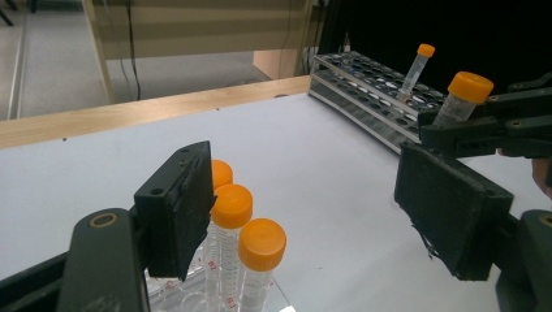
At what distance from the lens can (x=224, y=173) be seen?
0.15m

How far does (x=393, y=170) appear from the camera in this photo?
373 mm

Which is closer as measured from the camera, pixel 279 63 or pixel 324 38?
pixel 324 38

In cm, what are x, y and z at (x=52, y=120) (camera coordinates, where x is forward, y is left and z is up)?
(39.3, 31.3, 5.0)

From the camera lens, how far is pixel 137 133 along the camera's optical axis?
364mm

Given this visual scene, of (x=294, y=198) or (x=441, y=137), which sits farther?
(x=294, y=198)

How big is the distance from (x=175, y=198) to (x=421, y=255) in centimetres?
27.6

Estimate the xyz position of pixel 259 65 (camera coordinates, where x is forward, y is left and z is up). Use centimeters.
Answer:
(237.6, 13.4, 76.2)

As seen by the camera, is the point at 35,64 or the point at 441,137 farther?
the point at 35,64

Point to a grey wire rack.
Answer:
(363, 83)

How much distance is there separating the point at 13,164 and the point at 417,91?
510 millimetres

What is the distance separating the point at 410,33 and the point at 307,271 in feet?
4.00

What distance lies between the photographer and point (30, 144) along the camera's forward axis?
12.60 inches

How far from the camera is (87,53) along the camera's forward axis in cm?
215.3

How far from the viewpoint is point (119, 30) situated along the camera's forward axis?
1266 millimetres

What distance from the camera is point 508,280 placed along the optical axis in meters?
0.06

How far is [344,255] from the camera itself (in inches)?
10.34

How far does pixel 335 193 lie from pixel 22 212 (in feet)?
1.00
